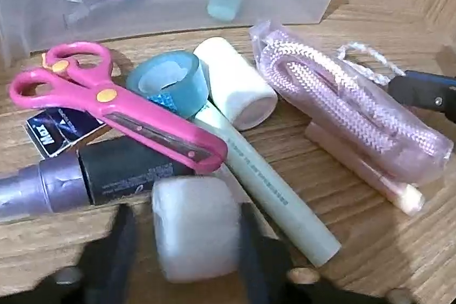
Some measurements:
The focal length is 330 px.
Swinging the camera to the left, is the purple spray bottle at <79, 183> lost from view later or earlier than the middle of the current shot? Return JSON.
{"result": "later"}
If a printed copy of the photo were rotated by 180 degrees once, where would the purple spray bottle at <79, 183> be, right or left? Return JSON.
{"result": "right"}
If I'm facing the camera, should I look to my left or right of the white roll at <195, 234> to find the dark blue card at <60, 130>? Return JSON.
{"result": "right"}
